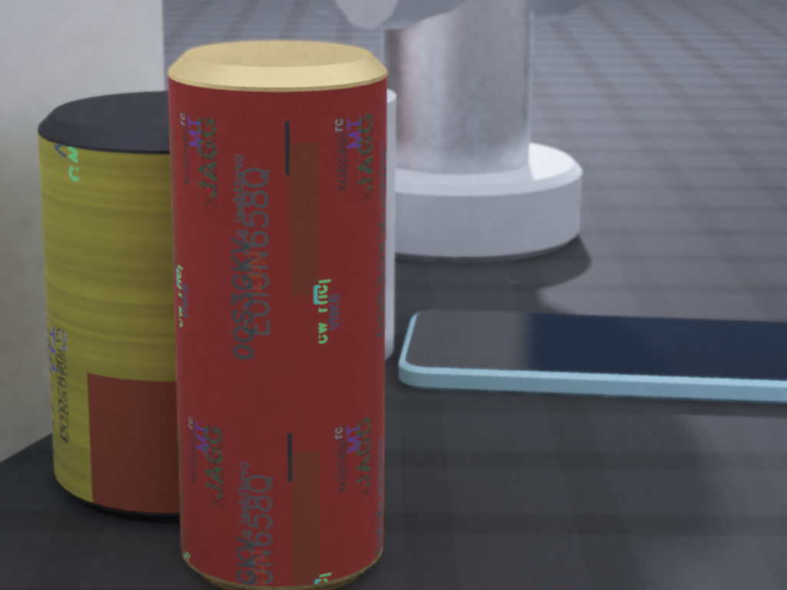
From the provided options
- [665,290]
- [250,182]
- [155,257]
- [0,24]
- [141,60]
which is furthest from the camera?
[665,290]

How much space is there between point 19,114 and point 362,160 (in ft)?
0.473

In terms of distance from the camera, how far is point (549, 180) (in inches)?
29.20

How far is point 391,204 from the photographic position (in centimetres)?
59.6

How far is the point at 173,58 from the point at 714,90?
0.417 meters

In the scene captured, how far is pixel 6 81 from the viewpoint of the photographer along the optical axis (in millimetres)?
490

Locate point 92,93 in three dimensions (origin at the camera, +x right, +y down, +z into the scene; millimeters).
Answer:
(-95, -64, 533)

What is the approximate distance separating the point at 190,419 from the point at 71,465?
0.225 feet

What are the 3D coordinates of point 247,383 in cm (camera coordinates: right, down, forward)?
(-3.5, 2.1, 40.6)

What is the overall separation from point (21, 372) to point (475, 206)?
0.265 meters

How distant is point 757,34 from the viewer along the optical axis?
58.46 inches

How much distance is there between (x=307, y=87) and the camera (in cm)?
38.6

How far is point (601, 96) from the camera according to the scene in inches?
45.68

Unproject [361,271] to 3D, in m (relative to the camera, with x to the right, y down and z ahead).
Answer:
(-0.008, -0.006, 0.407)

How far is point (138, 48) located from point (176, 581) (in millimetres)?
198

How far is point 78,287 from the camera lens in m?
0.453

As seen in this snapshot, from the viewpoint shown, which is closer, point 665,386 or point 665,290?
point 665,386

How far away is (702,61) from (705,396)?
2.616 feet

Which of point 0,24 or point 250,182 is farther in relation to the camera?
point 0,24

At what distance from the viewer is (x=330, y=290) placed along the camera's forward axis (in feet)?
1.319

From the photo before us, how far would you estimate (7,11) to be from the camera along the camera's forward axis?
0.487 meters

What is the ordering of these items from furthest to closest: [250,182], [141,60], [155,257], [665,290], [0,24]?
[665,290] > [141,60] > [0,24] > [155,257] > [250,182]

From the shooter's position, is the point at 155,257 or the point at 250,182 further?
the point at 155,257
